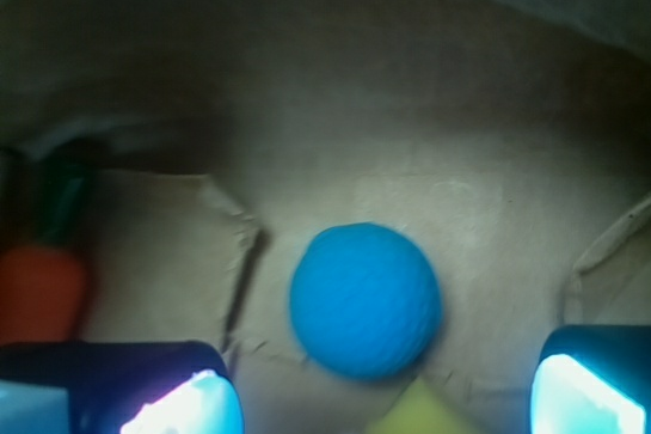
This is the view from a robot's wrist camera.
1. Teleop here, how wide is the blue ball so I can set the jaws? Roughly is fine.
Approximately 40 millimeters.
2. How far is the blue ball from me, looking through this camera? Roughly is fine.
Approximately 95 millimeters.
